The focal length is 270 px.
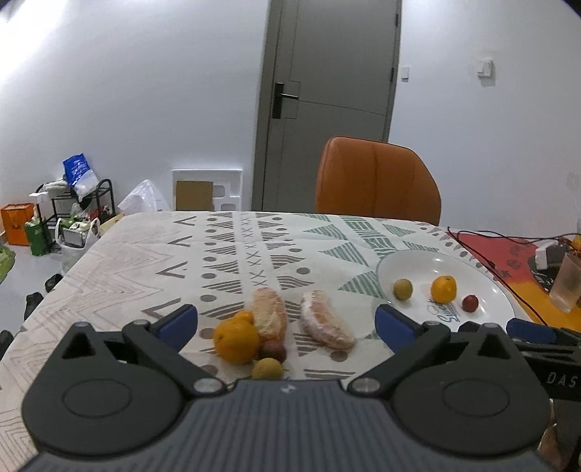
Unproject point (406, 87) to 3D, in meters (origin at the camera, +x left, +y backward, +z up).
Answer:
(-0.748, -1.386, 0.979)

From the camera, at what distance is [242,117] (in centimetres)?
150.4

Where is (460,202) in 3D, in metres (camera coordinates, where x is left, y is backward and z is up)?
(-0.795, -1.050, 0.186)

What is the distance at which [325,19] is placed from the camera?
1259 millimetres

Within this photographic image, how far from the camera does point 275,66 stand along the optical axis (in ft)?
4.516

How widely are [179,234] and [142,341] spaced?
14.89 inches

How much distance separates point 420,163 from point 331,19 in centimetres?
123.2

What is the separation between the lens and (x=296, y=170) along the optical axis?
1696mm

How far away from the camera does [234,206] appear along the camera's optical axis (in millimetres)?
1723

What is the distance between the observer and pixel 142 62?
1.220 m

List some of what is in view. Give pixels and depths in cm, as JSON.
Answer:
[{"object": "reddish fruit", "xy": [274, 349], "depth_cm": 22.0}, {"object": "orange chair", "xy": [378, 178], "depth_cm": 82.8}, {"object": "patterned tablecloth", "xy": [145, 276], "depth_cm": 31.4}, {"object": "pale green fruit", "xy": [268, 369], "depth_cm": 19.9}, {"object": "large orange", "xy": [236, 341], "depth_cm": 21.0}]

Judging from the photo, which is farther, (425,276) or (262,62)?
(262,62)

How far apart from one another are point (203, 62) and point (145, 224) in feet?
4.500

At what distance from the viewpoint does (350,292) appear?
0.330 m

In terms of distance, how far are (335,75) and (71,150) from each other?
186.3 cm

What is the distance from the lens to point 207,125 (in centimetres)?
149.0

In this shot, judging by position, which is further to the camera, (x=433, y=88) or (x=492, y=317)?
(x=433, y=88)

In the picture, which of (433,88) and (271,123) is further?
(271,123)
